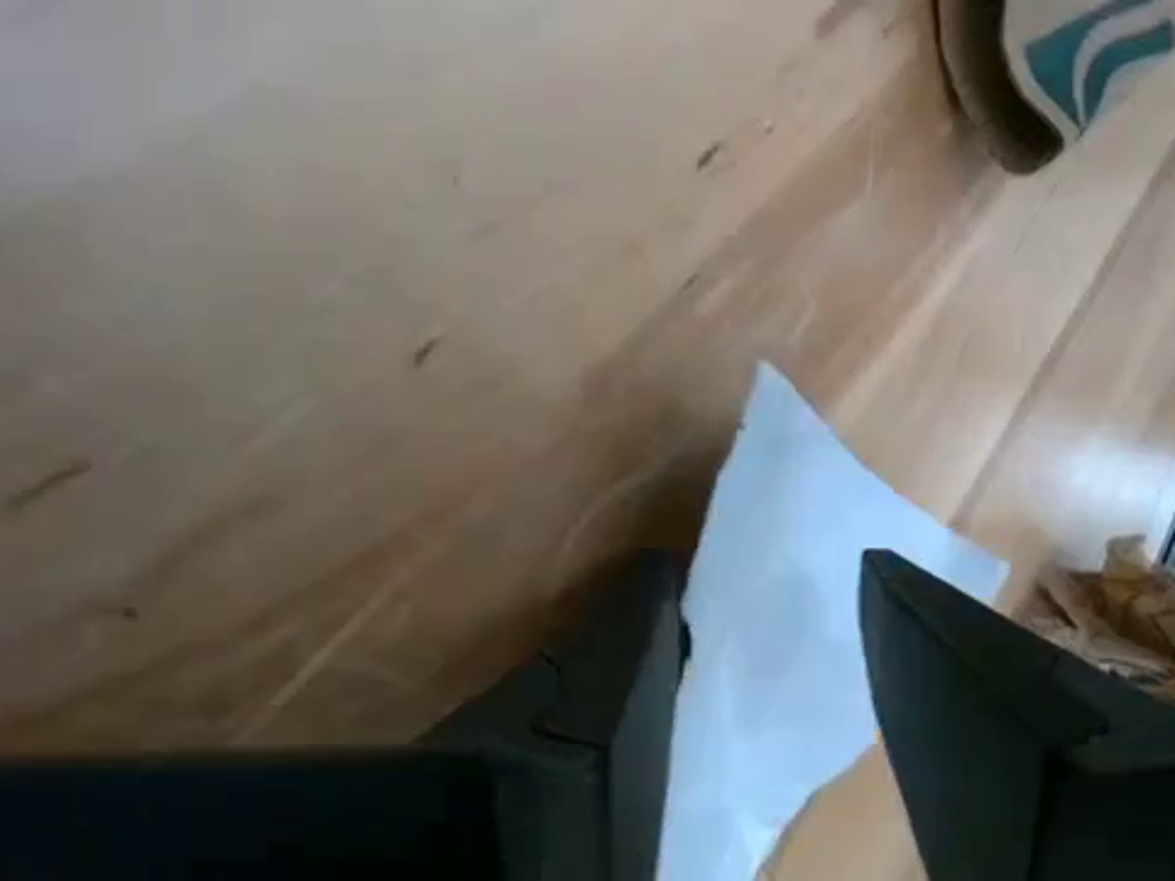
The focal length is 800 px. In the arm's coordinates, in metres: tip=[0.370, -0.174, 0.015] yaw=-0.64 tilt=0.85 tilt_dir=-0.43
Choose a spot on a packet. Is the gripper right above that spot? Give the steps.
Packet: pixel (809, 529)
Spot straight below the gripper: (731, 575)
Offset right in the image ≈ 0.016 m
Offset up in the image ≈ 0.004 m
Image right, in the arm's axes = (cos(yaw), sin(yaw)) = (cos(-0.64), sin(-0.64)) = (0.802, -0.597)
Image up, in the arm's axes = (-sin(yaw), cos(yaw)) = (0.597, 0.802)
Move = offset right * image right + offset up * image up = 0.016 * (0.802, -0.597) + 0.004 * (0.597, 0.802) = (0.015, -0.006) m
Goal = tip + move = (0.370, -0.174) + (0.015, -0.006) = (0.385, -0.180) m
Distance to move = sqrt(0.015^2 + (-0.006)^2) = 0.016 m
Lined up (within 0.02 m)? 0.016 < 0.02, so yes
